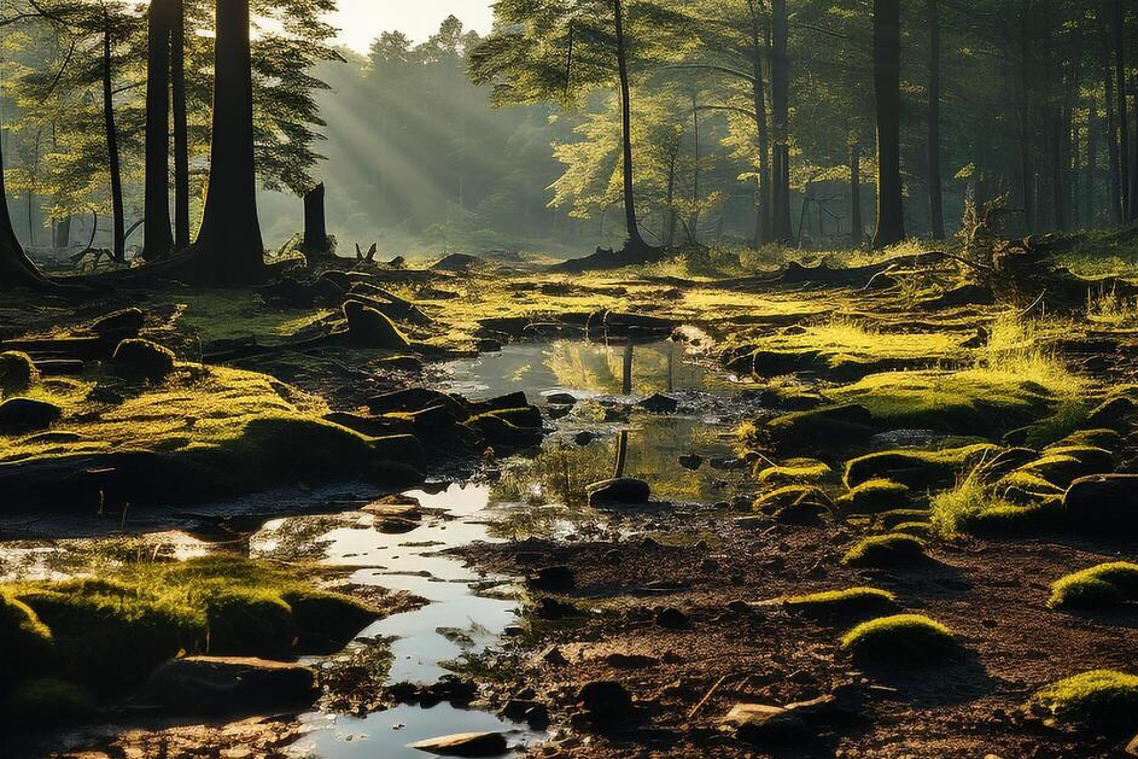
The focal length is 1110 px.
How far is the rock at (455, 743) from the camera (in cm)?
358.8
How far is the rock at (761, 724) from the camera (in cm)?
363.1
